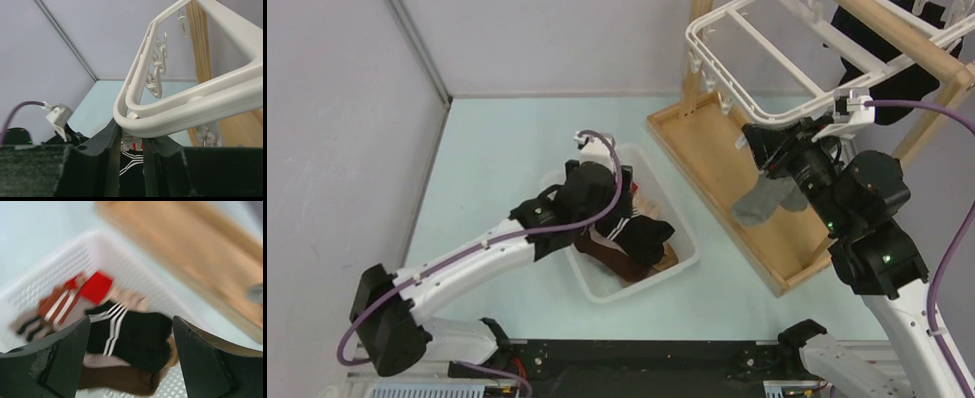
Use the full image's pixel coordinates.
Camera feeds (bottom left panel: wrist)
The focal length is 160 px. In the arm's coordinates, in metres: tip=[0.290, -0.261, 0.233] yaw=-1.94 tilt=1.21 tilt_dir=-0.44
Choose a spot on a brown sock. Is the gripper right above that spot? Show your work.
Brown sock: pixel (119, 378)
Where the gripper would land: (116, 337)
Offset right in the picture ≈ 0.007 m
Offset up in the picture ≈ -0.073 m
Picture right, in the arm's axes = (cos(yaw), sin(yaw)) = (cos(-1.94), sin(-1.94)) = (-0.361, -0.933)
Picture up, in the arm's axes = (-sin(yaw), cos(yaw)) = (0.933, -0.361)
Move = offset right * picture right + offset up * picture up = 0.007 * (-0.361, -0.933) + (-0.073) * (0.933, -0.361) = (-0.071, 0.020) m
Goal = tip + move = (0.290, -0.261) + (-0.071, 0.020) = (0.219, -0.241) m
Length of the move = sqrt((-0.071)^2 + 0.020^2) = 0.074 m
Lined up (within 0.02 m)? 0.074 >= 0.02, so no
